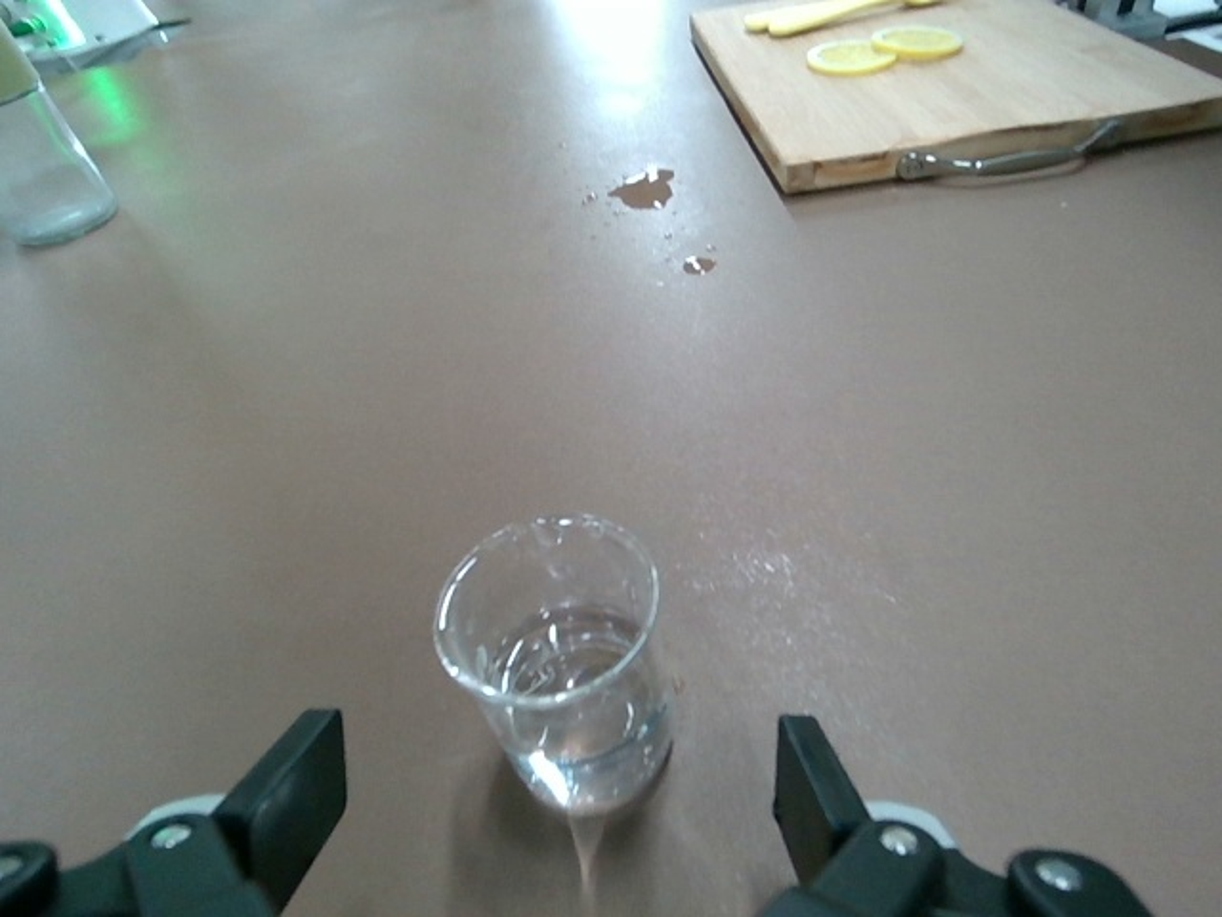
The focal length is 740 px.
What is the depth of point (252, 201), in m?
0.498
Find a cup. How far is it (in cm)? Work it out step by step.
Pixel: (560, 661)
Opposite edges: (534, 520), (572, 814)
Size in pixels = √((572 − 534)² + (814 − 520)²) = 296 px
Real size ≈ 7.2 cm
Distance from the camera = focal length × real size ÷ size in pixels = 740 × 7.2 ÷ 296 = 18.0 cm
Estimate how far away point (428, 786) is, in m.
0.189
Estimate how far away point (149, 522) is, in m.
0.277
